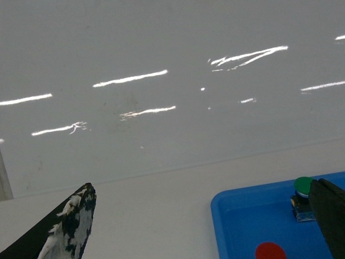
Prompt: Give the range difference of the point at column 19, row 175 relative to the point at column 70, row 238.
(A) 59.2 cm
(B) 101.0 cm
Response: A

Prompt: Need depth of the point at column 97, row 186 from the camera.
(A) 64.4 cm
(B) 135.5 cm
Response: A

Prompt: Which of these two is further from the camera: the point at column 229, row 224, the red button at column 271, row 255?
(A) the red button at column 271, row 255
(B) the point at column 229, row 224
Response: B

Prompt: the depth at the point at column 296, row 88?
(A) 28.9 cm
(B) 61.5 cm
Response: B

